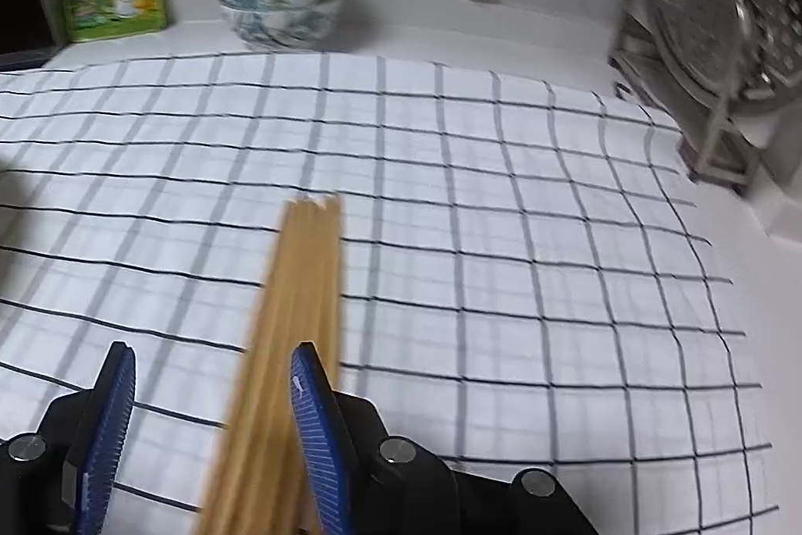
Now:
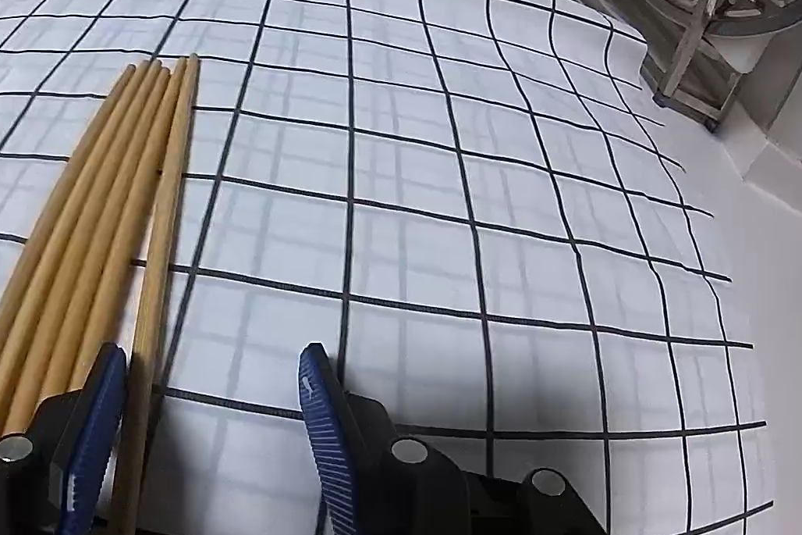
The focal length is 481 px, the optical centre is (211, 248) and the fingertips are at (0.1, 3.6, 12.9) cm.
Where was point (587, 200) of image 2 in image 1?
[626, 288]
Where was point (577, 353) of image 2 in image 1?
[614, 406]
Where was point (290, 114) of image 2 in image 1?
[413, 242]
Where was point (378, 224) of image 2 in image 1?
[480, 326]
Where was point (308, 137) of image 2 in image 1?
[428, 261]
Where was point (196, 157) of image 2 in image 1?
[350, 281]
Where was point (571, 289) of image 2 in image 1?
[611, 360]
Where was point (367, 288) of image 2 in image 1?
[475, 373]
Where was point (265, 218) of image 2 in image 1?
[405, 327]
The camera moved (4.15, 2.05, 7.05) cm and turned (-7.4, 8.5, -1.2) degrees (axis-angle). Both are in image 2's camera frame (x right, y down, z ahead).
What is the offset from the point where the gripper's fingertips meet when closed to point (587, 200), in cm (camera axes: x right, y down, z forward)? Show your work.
In image 1: (626, 288)
Lens distortion: too large to triangulate
Depth ≈ 15.9 cm
Right of the camera ≈ 16.2 cm
Down from the camera ≈ -2.1 cm
From the fingertips = (right, down, depth) − fingertips = (16.2, -2.1, 15.9) − (0.1, 3.6, 12.9) = (16.1, -5.7, 3.0) cm
Between the fingers? no
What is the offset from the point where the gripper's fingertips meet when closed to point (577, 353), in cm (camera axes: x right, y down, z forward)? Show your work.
In image 1: (614, 406)
Lens distortion: too large to triangulate
Depth ≈ 12.1 cm
Right of the camera ≈ 12.0 cm
Down from the camera ≈ 3.4 cm
From the fingertips = (right, down, depth) − fingertips = (12.0, 3.4, 12.1) − (0.1, 3.6, 12.9) = (11.9, -0.2, -0.8) cm
Between the fingers? no
